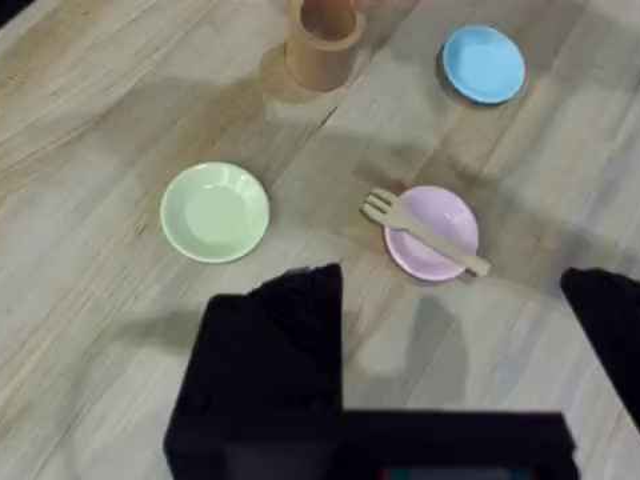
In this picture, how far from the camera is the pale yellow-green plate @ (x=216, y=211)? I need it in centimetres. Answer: around 37.6 centimeters
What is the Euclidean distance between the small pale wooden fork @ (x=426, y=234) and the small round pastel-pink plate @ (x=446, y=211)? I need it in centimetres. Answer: around 3.3 centimeters
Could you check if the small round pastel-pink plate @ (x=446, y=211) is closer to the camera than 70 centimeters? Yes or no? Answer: yes
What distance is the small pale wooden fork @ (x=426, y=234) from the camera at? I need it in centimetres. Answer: around 38.2 centimeters
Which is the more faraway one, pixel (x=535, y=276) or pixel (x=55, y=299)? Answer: pixel (x=535, y=276)
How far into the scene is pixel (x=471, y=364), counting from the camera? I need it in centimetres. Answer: around 37.8 centimeters
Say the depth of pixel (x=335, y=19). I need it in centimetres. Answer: around 39.1 centimeters
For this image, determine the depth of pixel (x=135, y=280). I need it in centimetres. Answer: around 36.1 centimeters
